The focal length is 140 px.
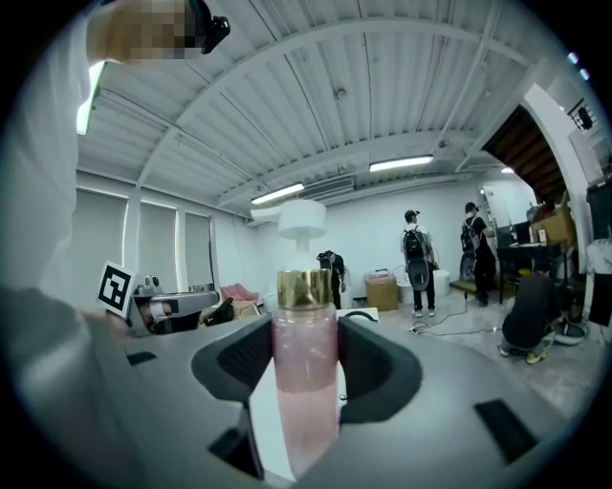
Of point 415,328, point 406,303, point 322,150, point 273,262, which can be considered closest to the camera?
point 415,328

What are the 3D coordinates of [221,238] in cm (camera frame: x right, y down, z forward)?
(-216.1, -14.3, 330.5)

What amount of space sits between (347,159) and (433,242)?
282.6 cm

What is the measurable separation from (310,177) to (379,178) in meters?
1.77

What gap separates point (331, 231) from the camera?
376.4 centimetres

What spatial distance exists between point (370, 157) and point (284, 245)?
313.7 cm

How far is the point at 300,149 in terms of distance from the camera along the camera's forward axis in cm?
208.7

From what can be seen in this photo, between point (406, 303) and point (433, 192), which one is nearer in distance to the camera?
point (406, 303)

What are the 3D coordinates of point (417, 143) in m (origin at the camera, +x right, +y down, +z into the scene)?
(1.787, -1.632, 1.713)

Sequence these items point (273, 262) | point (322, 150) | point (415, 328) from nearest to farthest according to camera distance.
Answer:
point (415, 328) < point (322, 150) < point (273, 262)

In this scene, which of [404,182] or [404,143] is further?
[404,182]

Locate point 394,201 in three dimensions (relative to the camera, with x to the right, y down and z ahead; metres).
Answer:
(2.201, -1.063, 3.243)

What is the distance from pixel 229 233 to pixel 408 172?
4.87m

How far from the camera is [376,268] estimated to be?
3.32 m

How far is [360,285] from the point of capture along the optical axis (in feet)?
11.26

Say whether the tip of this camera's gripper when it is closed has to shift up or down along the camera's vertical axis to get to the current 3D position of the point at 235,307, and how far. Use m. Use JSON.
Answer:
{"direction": "down", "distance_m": 0.875}

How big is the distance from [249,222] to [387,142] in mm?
3952

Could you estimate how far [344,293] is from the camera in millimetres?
2962

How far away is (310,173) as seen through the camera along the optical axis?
2789 mm

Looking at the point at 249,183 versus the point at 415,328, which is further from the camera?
the point at 249,183

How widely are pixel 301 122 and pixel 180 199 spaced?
2.85 metres

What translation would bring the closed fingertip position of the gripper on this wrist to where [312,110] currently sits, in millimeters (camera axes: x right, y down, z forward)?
(66, -1693, 1279)

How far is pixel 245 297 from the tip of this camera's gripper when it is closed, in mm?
3641

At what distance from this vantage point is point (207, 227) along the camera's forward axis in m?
3.12

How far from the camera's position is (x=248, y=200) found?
341.7 centimetres

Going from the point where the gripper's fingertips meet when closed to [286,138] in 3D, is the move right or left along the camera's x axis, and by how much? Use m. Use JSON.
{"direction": "left", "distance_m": 0.300}

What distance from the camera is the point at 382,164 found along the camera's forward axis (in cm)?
208.1
